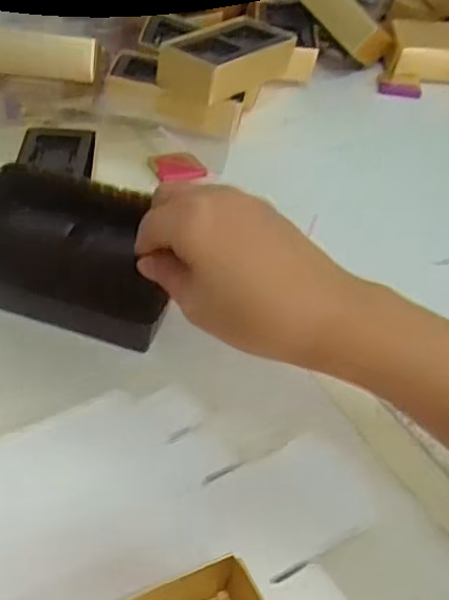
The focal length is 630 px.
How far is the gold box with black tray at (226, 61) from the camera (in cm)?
52.1
